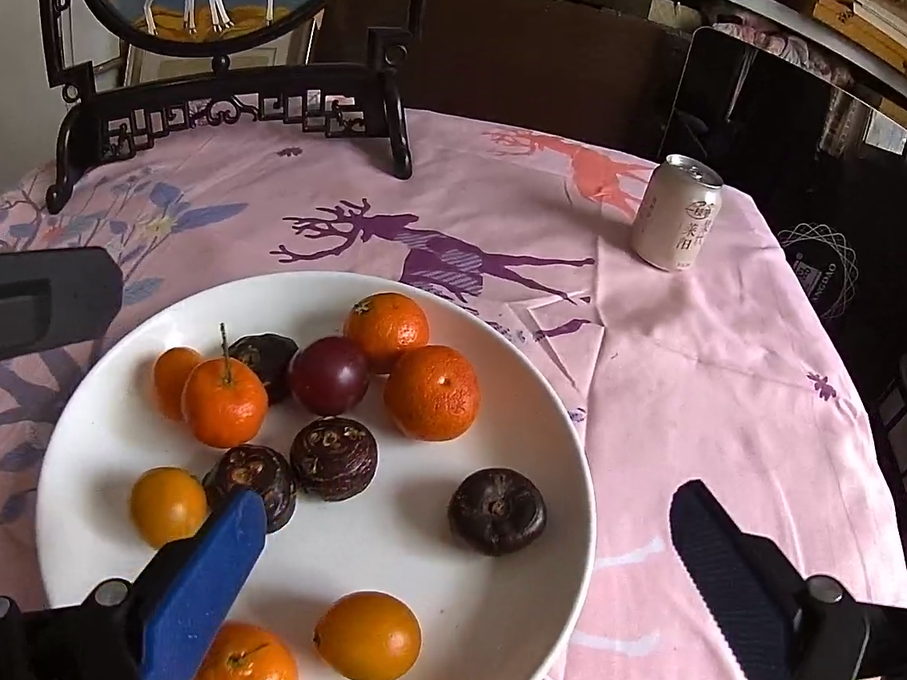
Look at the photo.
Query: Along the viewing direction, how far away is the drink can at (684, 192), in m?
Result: 0.352m.
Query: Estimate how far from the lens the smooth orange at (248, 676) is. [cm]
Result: 12.3cm.
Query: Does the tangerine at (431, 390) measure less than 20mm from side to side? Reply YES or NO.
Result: NO.
